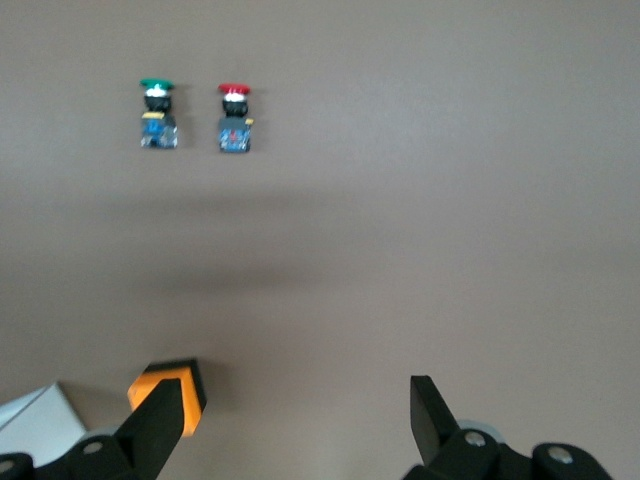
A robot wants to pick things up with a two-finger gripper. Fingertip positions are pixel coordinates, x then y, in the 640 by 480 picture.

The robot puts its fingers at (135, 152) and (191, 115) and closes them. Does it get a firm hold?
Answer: Yes

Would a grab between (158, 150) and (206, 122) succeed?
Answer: No

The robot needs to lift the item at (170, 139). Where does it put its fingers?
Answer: [[138, 114], [187, 119]]

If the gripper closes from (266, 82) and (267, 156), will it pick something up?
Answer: No

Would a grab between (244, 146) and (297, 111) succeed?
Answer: No

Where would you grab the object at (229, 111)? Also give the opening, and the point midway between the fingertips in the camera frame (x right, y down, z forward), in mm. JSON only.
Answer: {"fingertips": [[210, 141], [261, 105]], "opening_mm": 80, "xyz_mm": [-110, -149, 488]}

